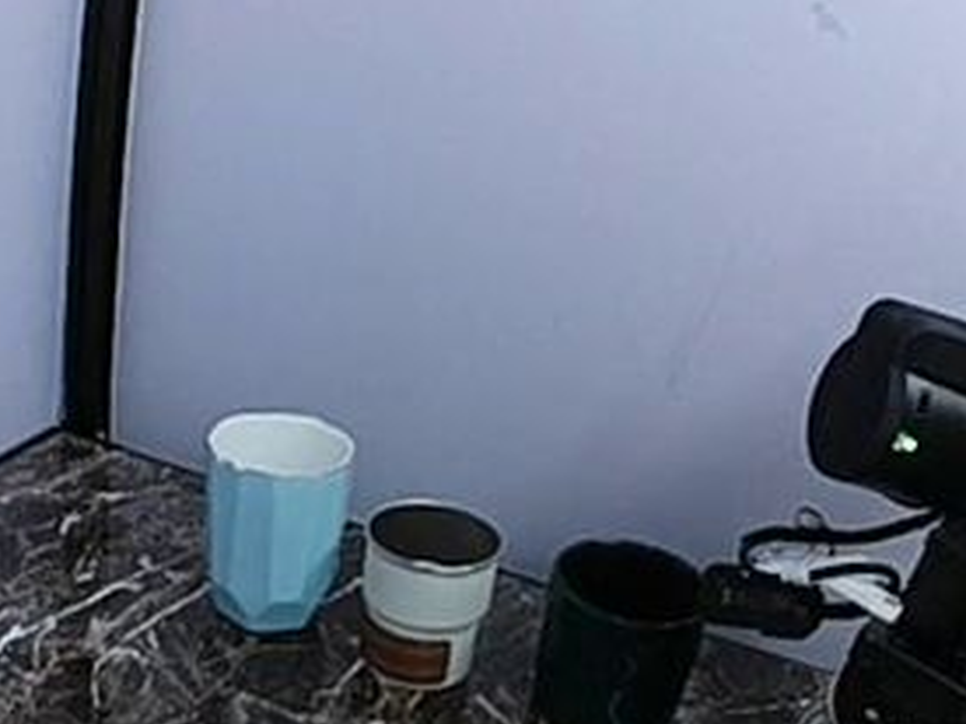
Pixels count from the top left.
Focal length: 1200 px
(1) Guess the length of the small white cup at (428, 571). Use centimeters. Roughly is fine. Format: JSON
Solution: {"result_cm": 11}
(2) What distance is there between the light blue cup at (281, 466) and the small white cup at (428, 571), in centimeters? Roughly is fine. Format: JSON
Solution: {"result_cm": 12}
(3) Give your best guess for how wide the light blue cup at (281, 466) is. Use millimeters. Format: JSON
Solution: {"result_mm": 74}
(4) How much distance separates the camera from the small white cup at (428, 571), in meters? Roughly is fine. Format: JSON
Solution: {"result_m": 0.63}
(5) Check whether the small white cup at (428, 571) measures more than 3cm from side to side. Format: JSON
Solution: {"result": true}
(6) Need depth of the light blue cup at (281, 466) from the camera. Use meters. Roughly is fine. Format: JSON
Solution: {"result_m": 0.68}
